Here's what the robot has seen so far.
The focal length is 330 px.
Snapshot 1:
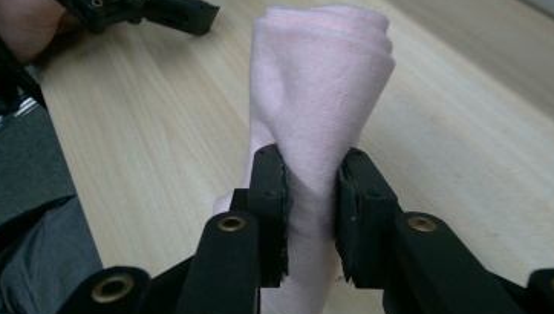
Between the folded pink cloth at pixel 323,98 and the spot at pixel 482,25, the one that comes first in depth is the folded pink cloth at pixel 323,98.
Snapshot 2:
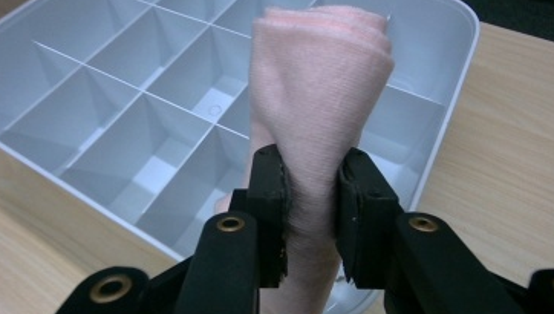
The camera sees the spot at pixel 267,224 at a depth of 0.07 m.
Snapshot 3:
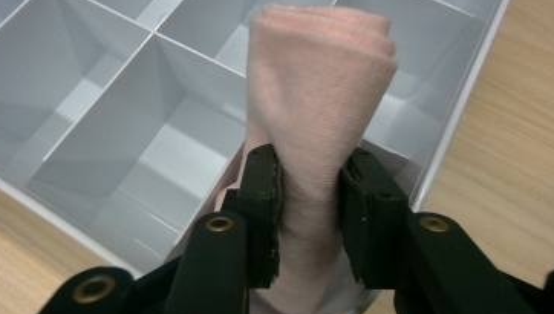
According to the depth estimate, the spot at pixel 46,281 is 0.16 m from the camera.
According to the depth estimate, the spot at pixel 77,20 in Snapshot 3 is 0.17 m from the camera.
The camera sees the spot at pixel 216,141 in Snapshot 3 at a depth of 0.19 m.
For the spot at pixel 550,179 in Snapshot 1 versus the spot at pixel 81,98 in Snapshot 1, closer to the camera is the spot at pixel 550,179 in Snapshot 1.
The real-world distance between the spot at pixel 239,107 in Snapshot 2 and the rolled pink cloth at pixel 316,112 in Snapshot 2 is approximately 0.15 m.
